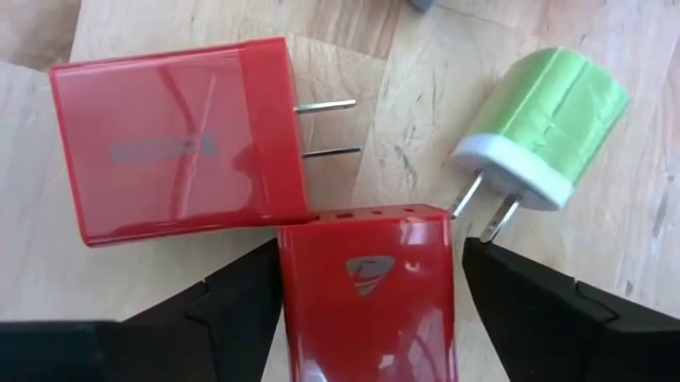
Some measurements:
- Splitting the picture with one vertical line so the red charger and the green plug land on different sides, which side gets the green plug: right or left?
Options: right | left
- right
- To line the red charger up horizontally with the green plug in the image, which way should it slide, right or left?
Options: left | right
- right
